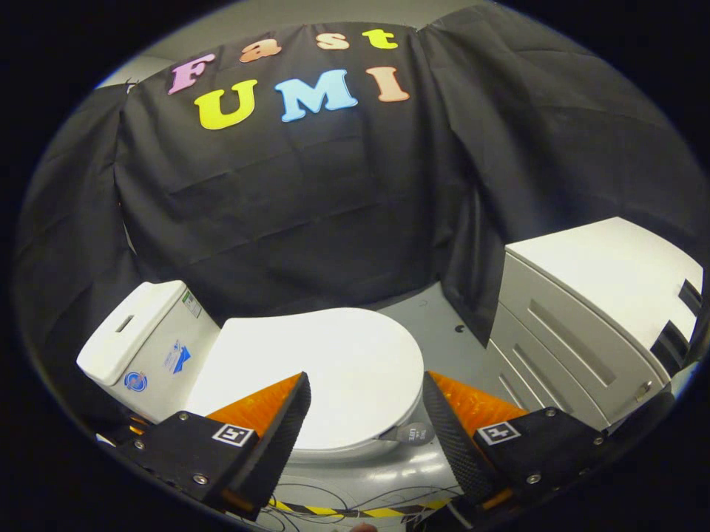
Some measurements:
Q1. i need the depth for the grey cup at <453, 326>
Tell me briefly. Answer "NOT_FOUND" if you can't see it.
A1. NOT_FOUND

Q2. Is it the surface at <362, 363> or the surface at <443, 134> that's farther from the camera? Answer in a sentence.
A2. Between the surface at <443, 134> and the surface at <362, 363>, the one that lies farther from the camera is the surface at <443, 134>.

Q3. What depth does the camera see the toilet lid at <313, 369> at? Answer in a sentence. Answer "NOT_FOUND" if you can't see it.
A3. The distance from the camera to the toilet lid at <313, 369> comes out to 14.7 inches.

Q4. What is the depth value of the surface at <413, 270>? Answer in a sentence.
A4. The z-distance from the camera to the surface at <413, 270> is 51.5 inches.

